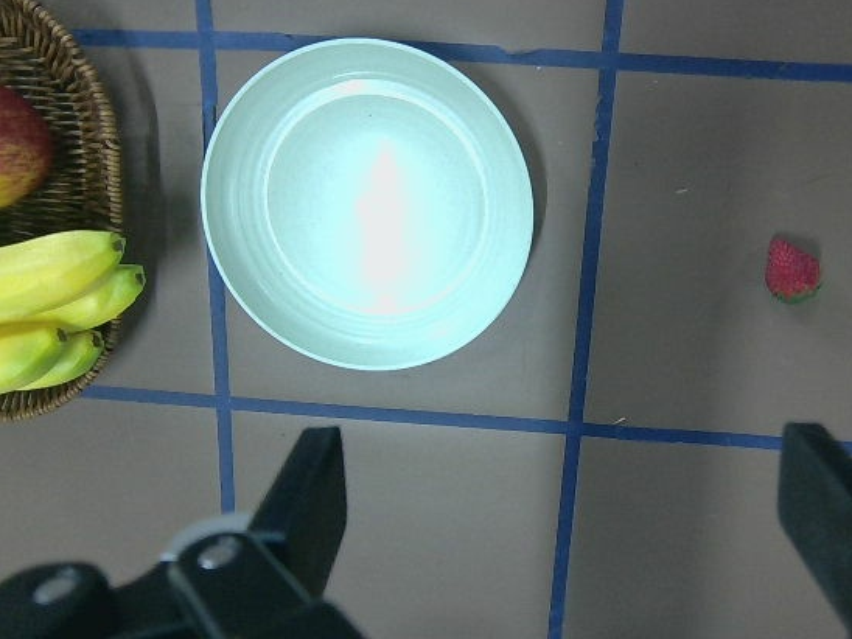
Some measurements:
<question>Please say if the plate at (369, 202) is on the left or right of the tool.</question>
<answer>It's left for the plate at (369, 202).</answer>
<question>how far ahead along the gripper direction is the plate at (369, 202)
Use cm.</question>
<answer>Estimated 29.1 centimeters.</answer>
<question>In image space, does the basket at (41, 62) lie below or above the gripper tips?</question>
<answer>In the picture, the basket at (41, 62) is above the gripper tips.</answer>
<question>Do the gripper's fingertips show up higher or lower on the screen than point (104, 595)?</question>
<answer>In the frame, the gripper's fingertips appear higher than point (104, 595).</answer>
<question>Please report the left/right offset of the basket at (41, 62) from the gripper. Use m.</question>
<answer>I'd say 0.297 meters left.</answer>
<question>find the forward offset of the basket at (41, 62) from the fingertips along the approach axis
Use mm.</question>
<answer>292 millimeters ahead.</answer>
